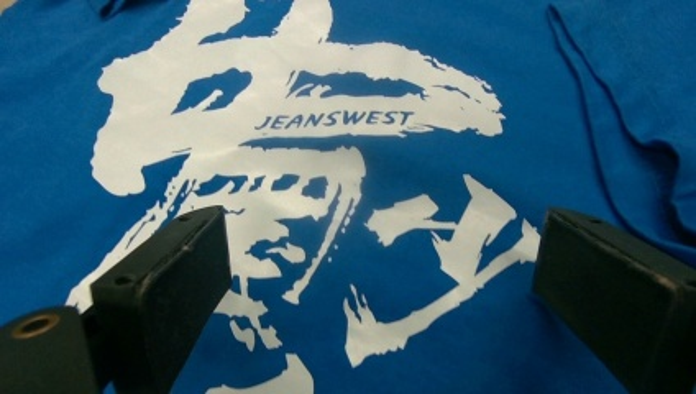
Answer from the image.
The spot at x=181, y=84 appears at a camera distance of 0.146 m.
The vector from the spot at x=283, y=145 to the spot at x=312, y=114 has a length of 0.017 m.
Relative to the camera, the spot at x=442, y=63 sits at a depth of 0.139 m.
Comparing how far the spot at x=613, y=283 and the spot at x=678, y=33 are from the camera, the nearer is the spot at x=613, y=283.
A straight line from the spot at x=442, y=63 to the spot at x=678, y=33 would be 0.094 m long.
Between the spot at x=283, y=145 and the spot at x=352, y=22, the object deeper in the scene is the spot at x=352, y=22.
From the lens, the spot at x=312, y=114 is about 0.134 m away.
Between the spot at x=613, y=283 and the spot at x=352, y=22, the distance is 0.135 m.
